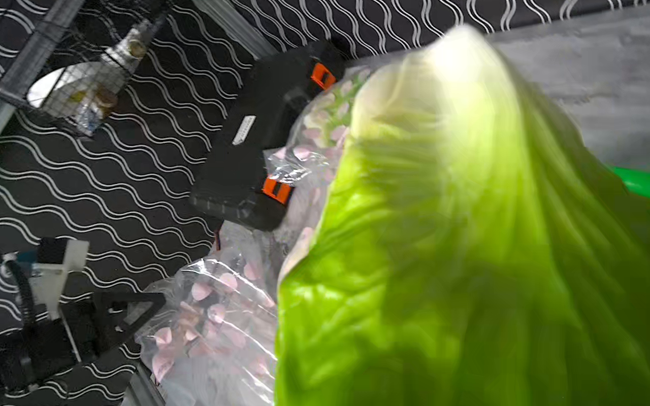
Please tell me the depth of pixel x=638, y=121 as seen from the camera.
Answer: 31.0 centimeters
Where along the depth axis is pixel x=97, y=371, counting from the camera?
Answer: 74.8 centimeters
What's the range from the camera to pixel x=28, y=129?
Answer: 65.5 centimeters
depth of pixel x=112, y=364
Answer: 76.3 centimeters
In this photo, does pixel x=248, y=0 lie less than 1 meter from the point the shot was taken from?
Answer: yes
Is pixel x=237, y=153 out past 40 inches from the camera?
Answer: no
